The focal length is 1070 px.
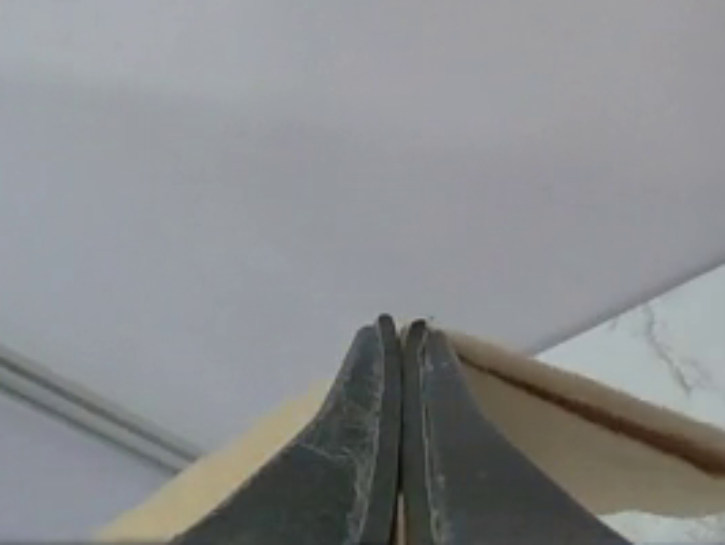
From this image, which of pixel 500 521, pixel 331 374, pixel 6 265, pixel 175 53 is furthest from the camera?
pixel 331 374

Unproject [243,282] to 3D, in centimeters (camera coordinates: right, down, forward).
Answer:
(-10.1, 0.7, 92.6)

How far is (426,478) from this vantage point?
0.313 feet

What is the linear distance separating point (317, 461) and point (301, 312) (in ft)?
2.80

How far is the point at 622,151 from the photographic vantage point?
0.77 m

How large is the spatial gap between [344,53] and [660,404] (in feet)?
1.20

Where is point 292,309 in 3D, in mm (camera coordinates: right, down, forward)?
(-60, 31, 950)

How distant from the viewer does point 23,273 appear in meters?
0.95

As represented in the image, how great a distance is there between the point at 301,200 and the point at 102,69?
18.3 cm

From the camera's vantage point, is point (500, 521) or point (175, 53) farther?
point (175, 53)

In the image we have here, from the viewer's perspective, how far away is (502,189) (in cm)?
81.0

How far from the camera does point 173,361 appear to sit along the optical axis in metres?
1.03

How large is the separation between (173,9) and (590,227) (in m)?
0.36

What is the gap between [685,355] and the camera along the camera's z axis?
83.0cm

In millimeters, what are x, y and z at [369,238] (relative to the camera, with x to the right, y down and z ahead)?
(7, -29, 869)

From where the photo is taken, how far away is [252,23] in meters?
0.71

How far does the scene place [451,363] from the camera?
5.14 inches

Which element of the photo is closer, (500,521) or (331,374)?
(500,521)

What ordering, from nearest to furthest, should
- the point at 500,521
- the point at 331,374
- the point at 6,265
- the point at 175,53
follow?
1. the point at 500,521
2. the point at 175,53
3. the point at 6,265
4. the point at 331,374

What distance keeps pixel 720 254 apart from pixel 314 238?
328 millimetres

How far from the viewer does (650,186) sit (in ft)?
2.60

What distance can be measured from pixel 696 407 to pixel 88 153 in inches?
19.75
